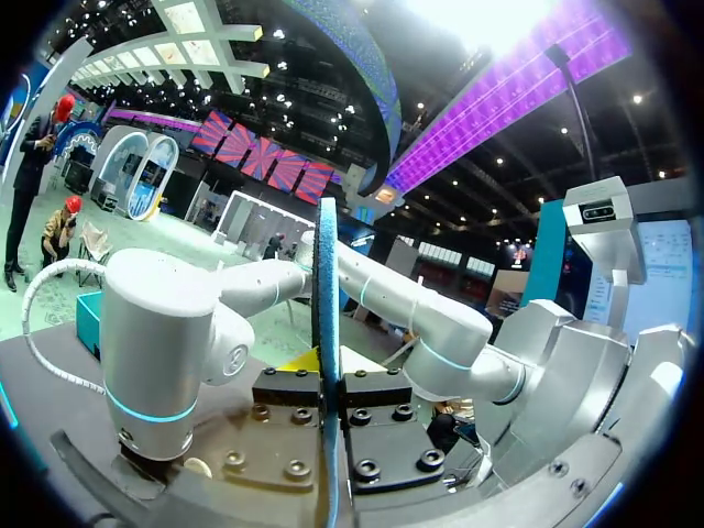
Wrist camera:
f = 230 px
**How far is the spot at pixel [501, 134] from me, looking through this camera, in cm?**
360 centimetres.

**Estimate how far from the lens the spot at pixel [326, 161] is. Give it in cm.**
700 centimetres.

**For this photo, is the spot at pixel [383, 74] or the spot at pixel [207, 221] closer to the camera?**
The spot at pixel [383, 74].

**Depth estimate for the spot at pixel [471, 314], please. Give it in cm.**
36 centimetres.

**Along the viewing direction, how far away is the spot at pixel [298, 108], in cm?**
539 centimetres.

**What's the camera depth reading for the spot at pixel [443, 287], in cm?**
659 centimetres.

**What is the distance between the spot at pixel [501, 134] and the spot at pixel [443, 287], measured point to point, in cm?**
464 centimetres.

